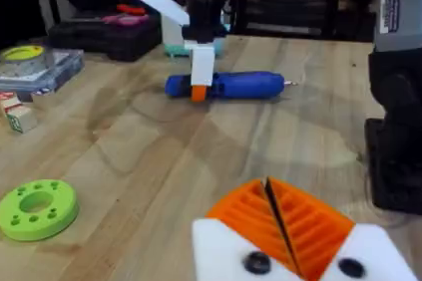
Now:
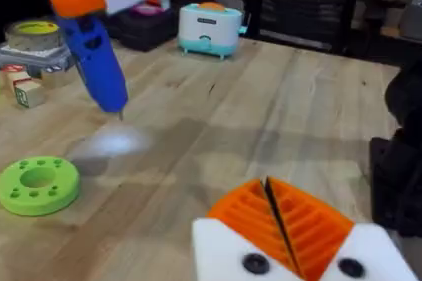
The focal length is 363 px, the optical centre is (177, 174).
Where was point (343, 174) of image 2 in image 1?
[341, 161]
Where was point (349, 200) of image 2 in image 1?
[349, 186]
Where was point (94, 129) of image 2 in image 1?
[88, 146]
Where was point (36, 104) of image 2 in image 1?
[29, 128]
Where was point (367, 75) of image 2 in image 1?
[356, 56]
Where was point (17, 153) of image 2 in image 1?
[15, 180]
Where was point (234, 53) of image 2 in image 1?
[221, 52]
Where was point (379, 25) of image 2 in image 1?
[367, 3]
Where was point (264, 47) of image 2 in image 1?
[250, 42]
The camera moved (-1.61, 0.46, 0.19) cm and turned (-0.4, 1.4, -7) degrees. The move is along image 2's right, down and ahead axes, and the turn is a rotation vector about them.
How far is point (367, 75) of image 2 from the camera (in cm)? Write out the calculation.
In image 1: (356, 56)
Lens distortion: small
Corrected for the turn = (356, 56) rotated by (0.4, -1.4, 7) degrees = (358, 77)
Shift in x = 358 − 367 = -9 px, too small to triangulate
Estimated depth ≈ 77.6 cm
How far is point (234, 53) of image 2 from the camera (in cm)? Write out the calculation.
In image 1: (221, 52)
Lens distortion: small
Corrected for the turn = (221, 52) rotated by (0.4, -1.4, 7) degrees = (227, 55)
Shift in x = 227 − 234 = -7 px, too small to triangulate
Estimated depth ≈ 83.3 cm
